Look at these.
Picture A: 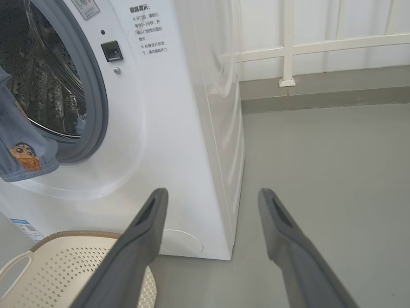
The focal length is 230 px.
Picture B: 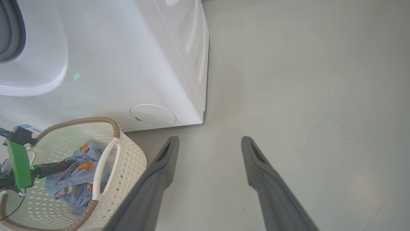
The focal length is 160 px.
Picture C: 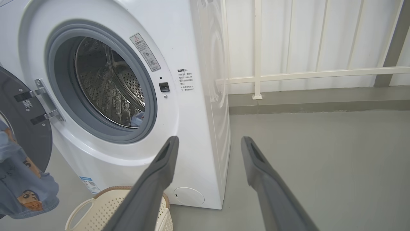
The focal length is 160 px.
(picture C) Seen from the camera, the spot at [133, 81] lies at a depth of 0.742 meters.
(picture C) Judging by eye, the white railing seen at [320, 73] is 0.995 meters from the camera.
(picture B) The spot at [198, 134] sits 0.404 meters from the camera.
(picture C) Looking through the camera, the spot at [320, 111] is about 0.965 meters away.
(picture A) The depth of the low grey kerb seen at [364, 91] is 0.859 meters.
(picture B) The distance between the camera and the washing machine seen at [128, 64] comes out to 0.238 meters.
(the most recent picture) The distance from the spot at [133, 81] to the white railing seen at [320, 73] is 1.115 meters.
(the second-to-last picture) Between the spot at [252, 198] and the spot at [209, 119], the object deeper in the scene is the spot at [209, 119].
